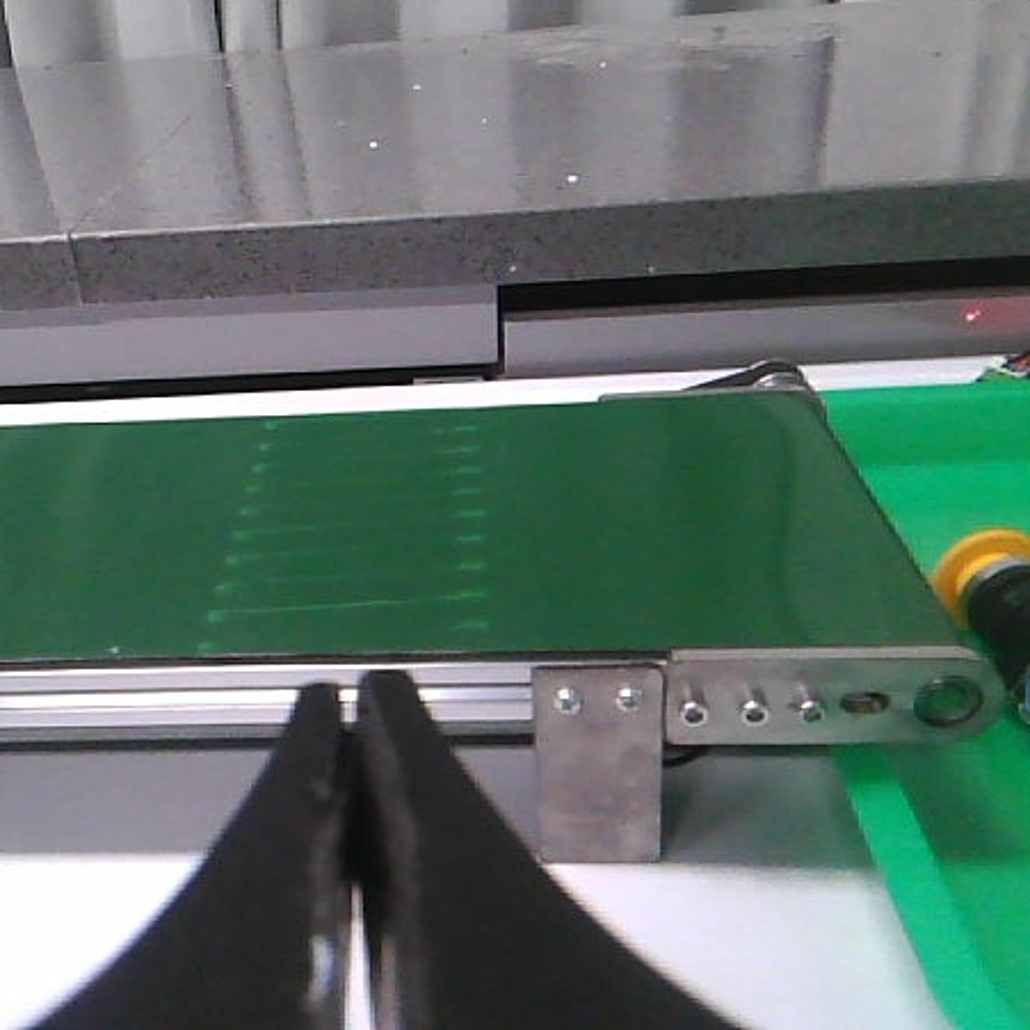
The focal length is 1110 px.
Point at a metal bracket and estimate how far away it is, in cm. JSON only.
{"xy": [597, 711], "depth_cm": 29.1}
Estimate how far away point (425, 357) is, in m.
0.604
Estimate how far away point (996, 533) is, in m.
0.368
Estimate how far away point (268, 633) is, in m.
0.309
